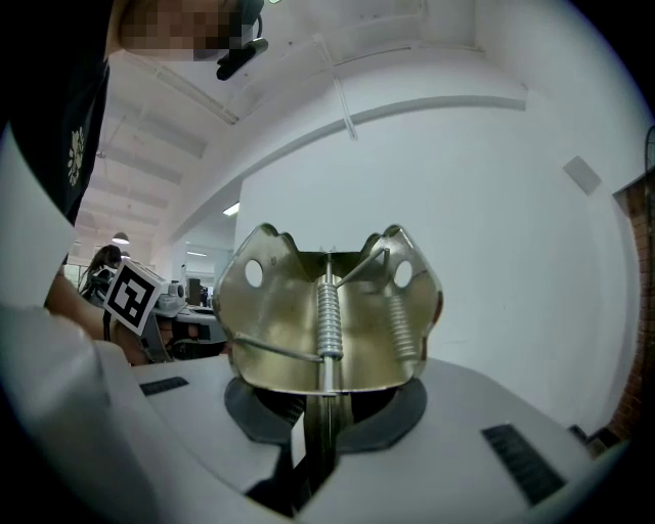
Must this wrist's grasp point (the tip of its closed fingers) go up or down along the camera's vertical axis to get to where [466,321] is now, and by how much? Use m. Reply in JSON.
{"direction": "down", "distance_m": 0.187}

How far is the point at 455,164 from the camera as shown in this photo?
0.539 meters

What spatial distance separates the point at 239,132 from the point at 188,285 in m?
2.100

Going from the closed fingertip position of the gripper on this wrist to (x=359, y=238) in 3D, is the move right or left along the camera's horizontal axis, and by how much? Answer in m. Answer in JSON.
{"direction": "right", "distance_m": 0.149}

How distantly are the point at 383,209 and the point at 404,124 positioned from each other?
58.2 cm

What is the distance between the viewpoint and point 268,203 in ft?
3.391

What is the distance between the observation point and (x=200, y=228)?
13.036 feet

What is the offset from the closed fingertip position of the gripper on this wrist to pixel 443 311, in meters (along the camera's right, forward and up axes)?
(0.459, 0.408, -0.148)

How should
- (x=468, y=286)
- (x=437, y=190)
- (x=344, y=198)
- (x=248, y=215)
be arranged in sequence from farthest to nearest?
1. (x=248, y=215)
2. (x=344, y=198)
3. (x=437, y=190)
4. (x=468, y=286)

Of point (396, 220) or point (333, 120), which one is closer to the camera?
point (396, 220)

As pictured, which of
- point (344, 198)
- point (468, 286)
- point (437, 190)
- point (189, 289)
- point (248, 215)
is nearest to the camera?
point (468, 286)

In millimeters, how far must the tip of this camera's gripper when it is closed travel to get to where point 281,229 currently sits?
913

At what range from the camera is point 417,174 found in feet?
2.040

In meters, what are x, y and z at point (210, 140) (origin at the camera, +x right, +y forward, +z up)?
(-2.275, 2.059, 2.298)

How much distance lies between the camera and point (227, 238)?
456.6 cm

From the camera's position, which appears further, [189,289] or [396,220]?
[189,289]

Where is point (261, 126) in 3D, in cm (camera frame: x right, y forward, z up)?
(-71.1, 123.6, 140.9)

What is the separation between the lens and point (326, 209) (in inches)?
31.95

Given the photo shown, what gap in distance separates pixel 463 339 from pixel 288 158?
148.5cm

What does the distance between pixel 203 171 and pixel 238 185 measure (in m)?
1.322

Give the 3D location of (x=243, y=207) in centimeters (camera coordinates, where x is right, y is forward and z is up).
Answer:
(-73.7, 118.2, 45.8)

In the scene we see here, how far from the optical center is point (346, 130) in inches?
32.72

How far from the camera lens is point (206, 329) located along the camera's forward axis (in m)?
0.137

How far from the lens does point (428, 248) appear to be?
1.879 ft

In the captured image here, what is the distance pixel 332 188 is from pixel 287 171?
0.441 metres

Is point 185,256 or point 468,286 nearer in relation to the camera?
point 468,286

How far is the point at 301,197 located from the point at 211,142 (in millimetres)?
2856
